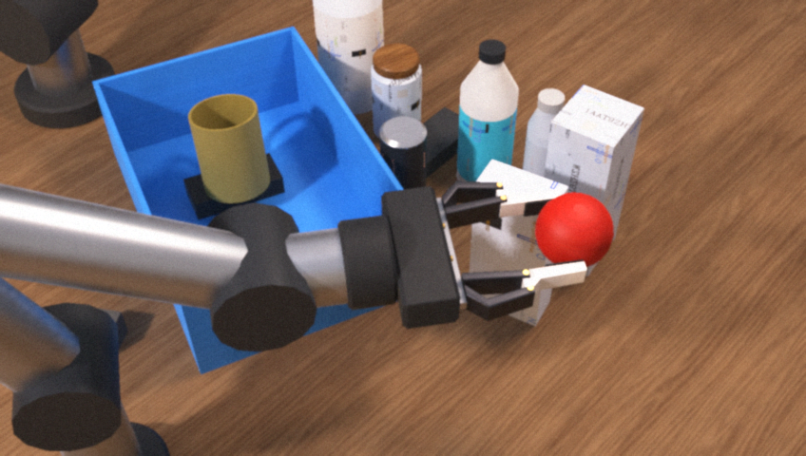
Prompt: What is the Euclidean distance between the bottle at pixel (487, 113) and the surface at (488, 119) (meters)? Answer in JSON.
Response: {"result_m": 0.009}

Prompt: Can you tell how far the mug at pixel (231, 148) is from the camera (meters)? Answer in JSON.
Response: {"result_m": 1.074}

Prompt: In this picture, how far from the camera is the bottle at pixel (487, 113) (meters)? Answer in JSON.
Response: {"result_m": 1.090}

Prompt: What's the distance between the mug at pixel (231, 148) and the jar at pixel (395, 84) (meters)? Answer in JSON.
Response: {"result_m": 0.226}

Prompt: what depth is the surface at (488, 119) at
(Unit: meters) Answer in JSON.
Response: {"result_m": 1.096}

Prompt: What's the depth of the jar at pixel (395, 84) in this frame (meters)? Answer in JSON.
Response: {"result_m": 1.172}

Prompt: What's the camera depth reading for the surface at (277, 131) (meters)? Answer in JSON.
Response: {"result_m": 1.266}

